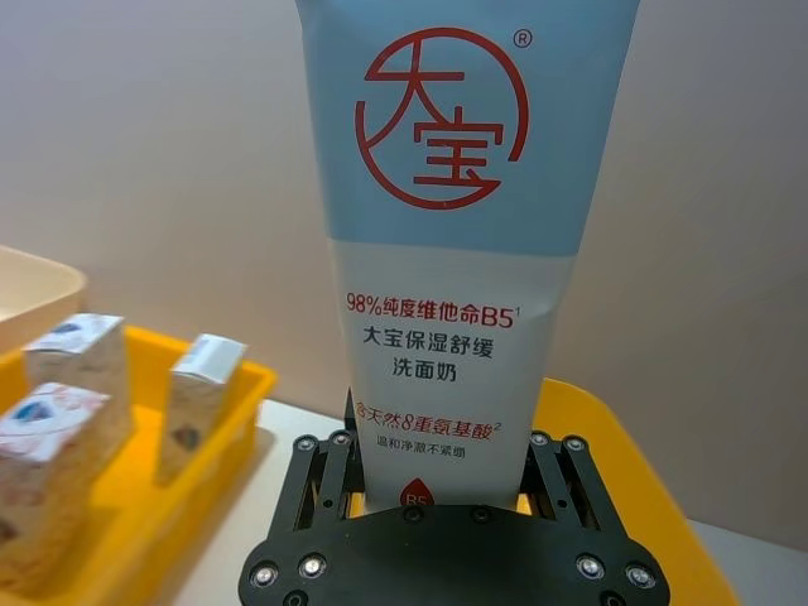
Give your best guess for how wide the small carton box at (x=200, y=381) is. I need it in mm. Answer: About 35 mm, judging by the image.
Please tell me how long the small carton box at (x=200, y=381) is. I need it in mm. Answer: Roughly 111 mm.
